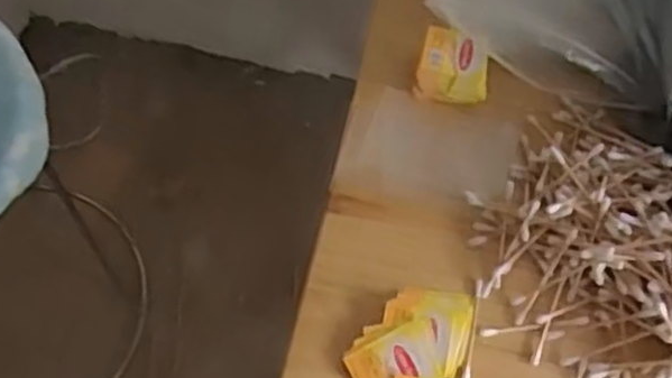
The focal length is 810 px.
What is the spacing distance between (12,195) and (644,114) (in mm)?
484

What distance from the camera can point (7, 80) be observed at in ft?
2.223

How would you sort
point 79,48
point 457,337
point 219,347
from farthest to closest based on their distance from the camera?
point 79,48, point 219,347, point 457,337

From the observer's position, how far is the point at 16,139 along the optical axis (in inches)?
25.70

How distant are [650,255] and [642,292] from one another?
23mm

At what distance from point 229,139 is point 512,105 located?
58.9cm

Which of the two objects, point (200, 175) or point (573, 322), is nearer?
point (573, 322)

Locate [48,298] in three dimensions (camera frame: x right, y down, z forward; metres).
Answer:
(-0.407, 0.156, 1.162)

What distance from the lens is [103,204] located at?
3.407 feet

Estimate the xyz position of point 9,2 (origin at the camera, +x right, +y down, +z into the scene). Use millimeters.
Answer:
(-423, -241, 1084)

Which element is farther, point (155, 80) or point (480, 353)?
point (155, 80)

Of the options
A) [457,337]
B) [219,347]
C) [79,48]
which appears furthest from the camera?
[79,48]

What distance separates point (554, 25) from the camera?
1.850ft

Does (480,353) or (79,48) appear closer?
(480,353)

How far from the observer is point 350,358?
49.0 cm

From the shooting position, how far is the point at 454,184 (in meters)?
0.551

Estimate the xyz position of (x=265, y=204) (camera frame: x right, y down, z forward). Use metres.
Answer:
(-0.092, 0.021, 1.071)

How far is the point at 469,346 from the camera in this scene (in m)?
0.497

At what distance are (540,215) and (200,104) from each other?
27.14 inches

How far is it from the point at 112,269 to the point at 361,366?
1.980 feet

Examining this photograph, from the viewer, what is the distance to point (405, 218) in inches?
21.33

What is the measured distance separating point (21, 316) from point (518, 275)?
824mm

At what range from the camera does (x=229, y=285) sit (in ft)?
3.408
